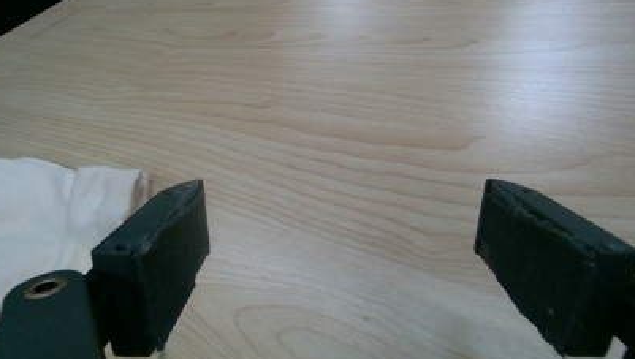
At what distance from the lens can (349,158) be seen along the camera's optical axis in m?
0.191

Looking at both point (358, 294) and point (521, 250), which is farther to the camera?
point (358, 294)

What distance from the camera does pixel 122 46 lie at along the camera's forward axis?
359 millimetres

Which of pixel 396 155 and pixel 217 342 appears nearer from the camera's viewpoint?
pixel 217 342

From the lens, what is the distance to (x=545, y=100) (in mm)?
189

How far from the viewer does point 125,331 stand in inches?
2.60

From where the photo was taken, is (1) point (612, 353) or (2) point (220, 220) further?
(2) point (220, 220)

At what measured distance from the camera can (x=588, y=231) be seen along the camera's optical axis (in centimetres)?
6.7

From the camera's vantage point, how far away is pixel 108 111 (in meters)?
0.278

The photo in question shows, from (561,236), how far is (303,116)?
17.3 cm

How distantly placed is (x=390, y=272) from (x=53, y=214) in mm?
197

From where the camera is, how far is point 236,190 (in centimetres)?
19.3

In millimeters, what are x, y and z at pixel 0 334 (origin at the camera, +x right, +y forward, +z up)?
(-47, 50, -23)

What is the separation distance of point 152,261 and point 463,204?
0.135 m

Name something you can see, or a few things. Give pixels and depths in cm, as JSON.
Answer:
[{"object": "sock", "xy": [35, 220], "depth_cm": 20.2}]

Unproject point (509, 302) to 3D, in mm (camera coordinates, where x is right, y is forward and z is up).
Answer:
(72, 128, -46)

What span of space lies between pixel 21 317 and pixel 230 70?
25.3 centimetres

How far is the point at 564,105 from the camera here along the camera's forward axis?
0.603 feet
